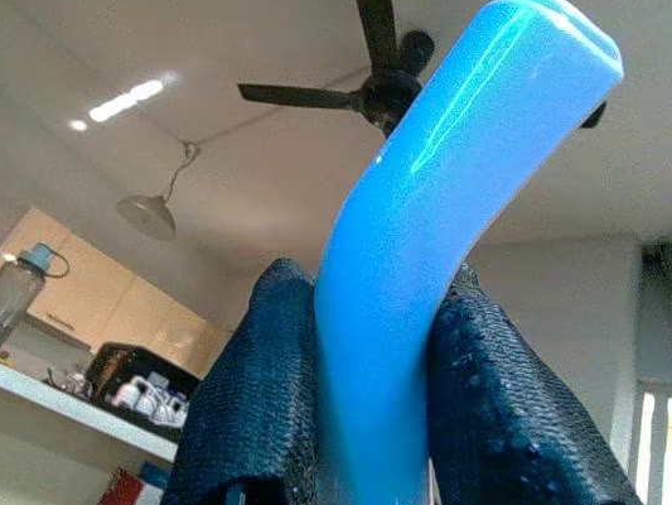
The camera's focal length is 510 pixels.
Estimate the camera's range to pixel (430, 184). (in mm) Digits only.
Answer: 76
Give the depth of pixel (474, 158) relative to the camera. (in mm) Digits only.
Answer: 76
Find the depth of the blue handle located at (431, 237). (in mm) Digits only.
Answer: 79
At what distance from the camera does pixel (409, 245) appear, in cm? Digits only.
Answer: 8.0
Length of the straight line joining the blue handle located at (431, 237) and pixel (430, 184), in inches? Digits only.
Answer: 0.3
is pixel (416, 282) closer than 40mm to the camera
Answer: nope
